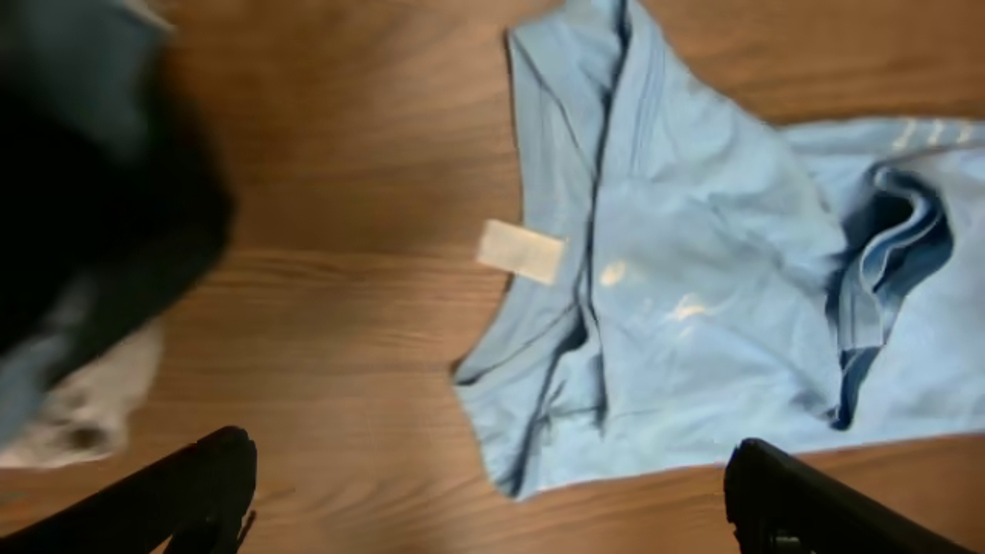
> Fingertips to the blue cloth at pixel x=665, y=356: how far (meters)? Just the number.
0.262
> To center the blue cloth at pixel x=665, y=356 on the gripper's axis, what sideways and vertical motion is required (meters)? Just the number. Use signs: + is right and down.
0.114, 0.119
